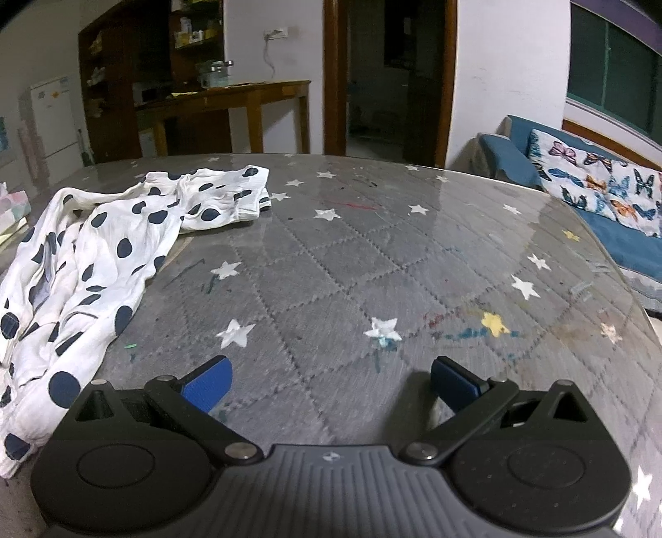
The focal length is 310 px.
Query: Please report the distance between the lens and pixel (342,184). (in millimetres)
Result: 318
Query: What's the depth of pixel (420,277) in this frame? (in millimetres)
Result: 196
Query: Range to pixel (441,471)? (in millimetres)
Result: 50
